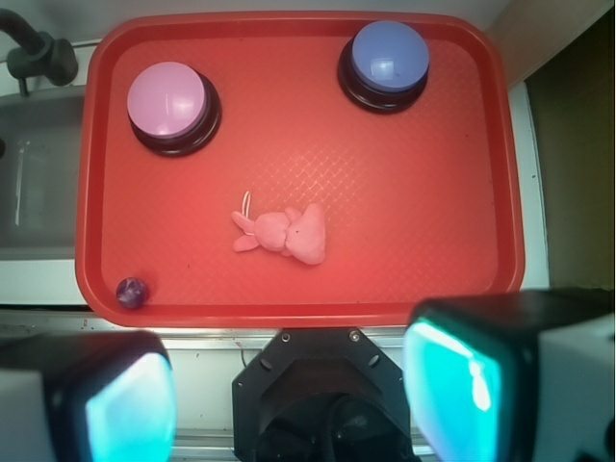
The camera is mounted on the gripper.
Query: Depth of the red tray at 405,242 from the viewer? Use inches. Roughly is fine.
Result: 11
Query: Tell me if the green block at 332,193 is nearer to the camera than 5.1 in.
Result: Green block not visible
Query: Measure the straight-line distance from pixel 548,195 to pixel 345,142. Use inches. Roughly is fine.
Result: 8
